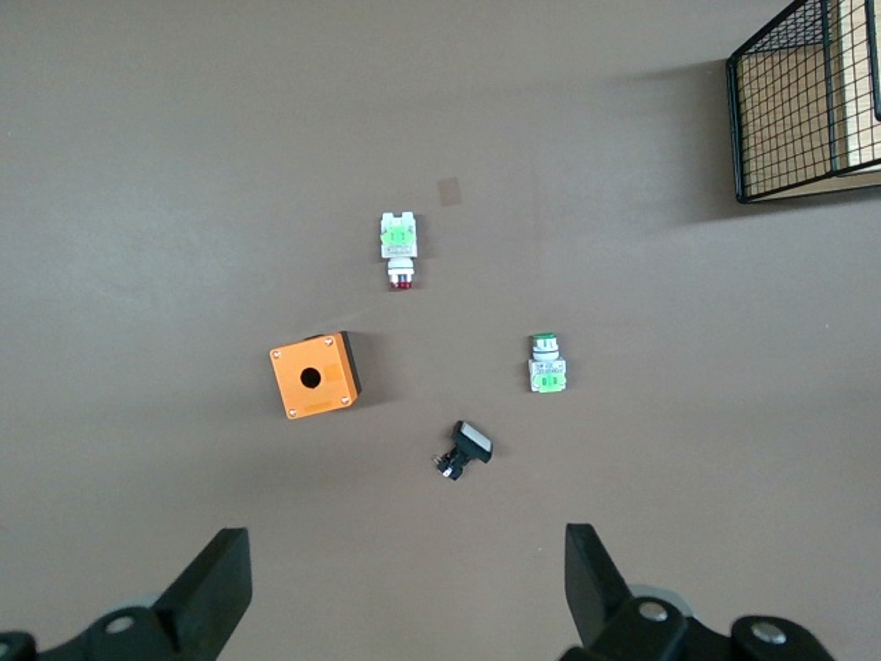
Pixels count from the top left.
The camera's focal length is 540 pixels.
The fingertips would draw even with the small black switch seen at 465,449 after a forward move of 42 centimeters.
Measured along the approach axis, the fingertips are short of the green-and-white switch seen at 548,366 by 42 centimeters.
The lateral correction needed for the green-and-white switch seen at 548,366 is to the right.
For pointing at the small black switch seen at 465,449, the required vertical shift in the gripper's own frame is down.
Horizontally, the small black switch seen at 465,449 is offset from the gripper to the right.
